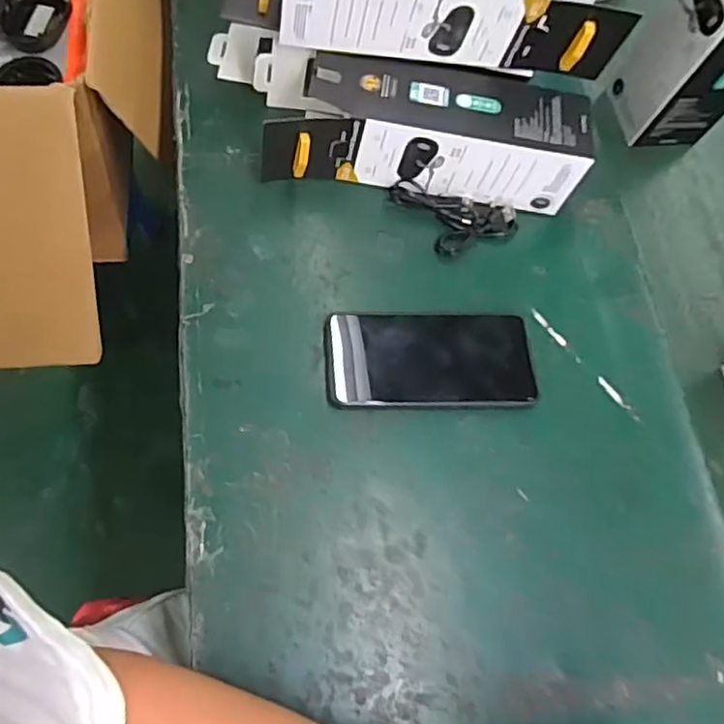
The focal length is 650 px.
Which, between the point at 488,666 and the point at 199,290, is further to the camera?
the point at 199,290

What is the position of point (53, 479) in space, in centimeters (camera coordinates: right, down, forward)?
(-54.5, 20.6, 110.5)

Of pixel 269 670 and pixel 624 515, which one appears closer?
pixel 269 670

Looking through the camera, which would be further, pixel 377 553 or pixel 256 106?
pixel 256 106

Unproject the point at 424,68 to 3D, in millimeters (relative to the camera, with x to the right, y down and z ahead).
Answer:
(52, -253, 554)

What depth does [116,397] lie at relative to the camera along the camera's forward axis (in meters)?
1.177

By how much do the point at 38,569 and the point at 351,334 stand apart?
82.9 centimetres

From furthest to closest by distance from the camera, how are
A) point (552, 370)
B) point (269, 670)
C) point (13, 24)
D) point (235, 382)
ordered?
point (13, 24) > point (552, 370) > point (235, 382) > point (269, 670)

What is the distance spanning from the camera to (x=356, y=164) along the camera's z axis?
0.556 m

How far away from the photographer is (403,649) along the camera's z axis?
46.0 centimetres

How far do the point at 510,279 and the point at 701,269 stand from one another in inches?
7.21

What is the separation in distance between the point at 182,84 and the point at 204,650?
475mm

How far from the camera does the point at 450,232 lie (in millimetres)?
570

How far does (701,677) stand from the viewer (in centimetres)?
49.2

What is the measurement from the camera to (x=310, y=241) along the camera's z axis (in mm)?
552

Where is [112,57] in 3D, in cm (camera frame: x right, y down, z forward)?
(-23.4, -28.6, 57.2)

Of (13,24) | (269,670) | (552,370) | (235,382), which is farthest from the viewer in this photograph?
(13,24)

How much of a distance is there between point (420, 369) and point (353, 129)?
0.201 meters

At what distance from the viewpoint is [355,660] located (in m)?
0.455

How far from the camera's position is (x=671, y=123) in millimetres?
631

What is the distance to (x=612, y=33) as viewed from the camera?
1.694 ft

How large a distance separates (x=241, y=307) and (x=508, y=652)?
1.034 feet

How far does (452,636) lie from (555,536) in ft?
0.354
